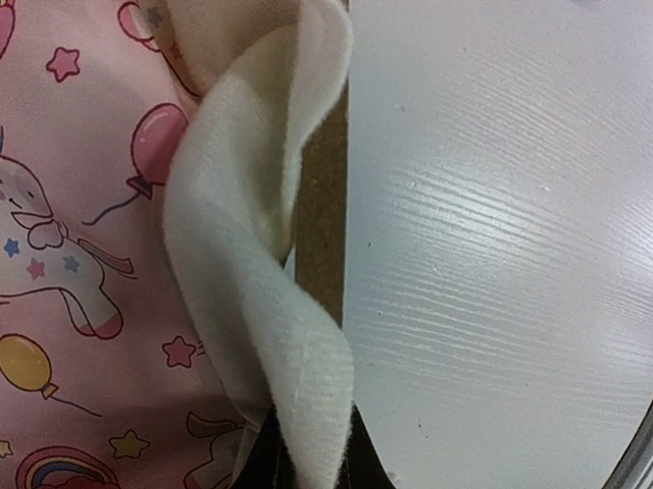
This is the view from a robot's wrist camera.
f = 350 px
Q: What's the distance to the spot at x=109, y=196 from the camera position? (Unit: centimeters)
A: around 14.2 centimeters
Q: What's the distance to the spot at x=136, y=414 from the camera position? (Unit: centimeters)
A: around 13.5 centimeters
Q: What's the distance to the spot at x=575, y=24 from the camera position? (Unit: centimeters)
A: around 15.7 centimeters
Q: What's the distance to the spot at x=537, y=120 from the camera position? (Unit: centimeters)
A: around 16.3 centimeters
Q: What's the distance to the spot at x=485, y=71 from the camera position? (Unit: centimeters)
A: around 16.2 centimeters
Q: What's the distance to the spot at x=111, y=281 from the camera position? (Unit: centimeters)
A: around 14.2 centimeters
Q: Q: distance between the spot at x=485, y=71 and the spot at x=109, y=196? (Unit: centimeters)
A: around 20.4 centimeters
